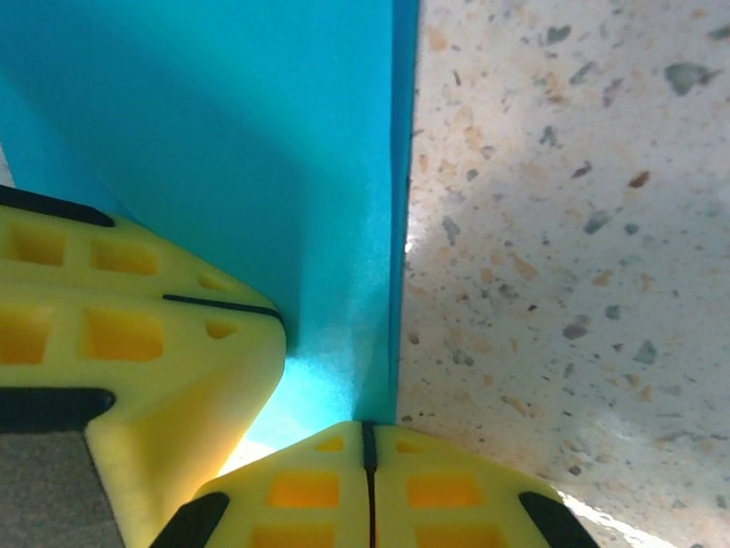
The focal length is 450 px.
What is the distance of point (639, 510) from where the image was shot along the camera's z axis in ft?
0.244

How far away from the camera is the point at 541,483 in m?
0.065

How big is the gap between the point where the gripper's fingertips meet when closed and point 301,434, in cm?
1.7

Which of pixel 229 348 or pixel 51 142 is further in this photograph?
pixel 51 142

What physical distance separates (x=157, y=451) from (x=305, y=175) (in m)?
0.044

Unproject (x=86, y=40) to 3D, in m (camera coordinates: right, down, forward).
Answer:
(-0.049, -0.041, 0.076)

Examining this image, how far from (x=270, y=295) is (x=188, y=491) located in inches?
1.37

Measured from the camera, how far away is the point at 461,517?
5.7 cm

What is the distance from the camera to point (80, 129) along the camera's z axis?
0.086 metres

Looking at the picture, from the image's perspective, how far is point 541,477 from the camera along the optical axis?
7.9cm

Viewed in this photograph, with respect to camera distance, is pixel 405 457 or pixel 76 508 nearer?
pixel 76 508

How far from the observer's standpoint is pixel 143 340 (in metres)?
0.067

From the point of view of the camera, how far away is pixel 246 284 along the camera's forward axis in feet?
0.280

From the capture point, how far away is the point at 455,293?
0.232ft

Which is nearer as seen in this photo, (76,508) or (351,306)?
(76,508)

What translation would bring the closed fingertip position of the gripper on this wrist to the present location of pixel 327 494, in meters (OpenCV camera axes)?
(-0.007, -0.001, -0.023)

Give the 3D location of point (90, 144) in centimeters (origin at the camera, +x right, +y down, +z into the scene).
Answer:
(-5.4, -2.6, 8.6)

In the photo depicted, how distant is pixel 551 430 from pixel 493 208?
0.130 feet

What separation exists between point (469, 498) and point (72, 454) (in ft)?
0.173

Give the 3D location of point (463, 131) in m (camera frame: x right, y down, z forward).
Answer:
(0.013, -0.020, 0.060)

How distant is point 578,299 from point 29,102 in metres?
0.108

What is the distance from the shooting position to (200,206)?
82 millimetres

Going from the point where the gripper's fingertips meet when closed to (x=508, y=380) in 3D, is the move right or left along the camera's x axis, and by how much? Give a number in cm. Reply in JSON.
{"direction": "right", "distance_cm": 2.2}
